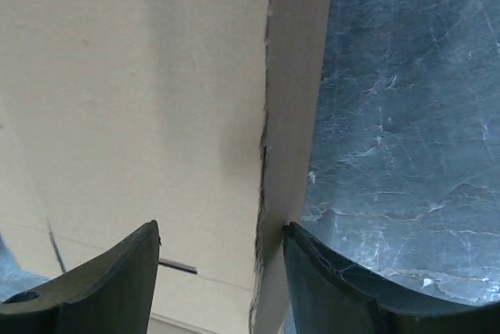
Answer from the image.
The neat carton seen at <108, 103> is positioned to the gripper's left.
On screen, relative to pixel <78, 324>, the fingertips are higher.
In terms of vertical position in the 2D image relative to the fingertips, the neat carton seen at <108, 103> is further up.
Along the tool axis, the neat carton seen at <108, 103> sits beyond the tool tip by 0.069 metres.
